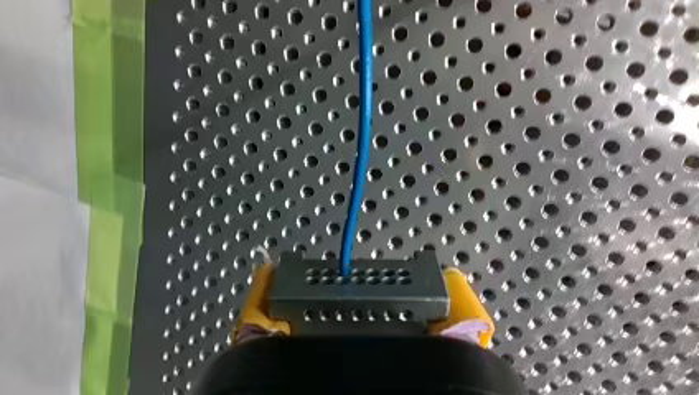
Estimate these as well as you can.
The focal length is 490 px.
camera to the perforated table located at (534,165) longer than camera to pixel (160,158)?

nope

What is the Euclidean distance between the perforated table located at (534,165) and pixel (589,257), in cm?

6.1 centimeters

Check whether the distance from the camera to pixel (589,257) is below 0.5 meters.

yep

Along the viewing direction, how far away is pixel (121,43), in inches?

12.1 inches

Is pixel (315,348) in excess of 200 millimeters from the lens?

nope

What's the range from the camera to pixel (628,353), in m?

0.290 meters

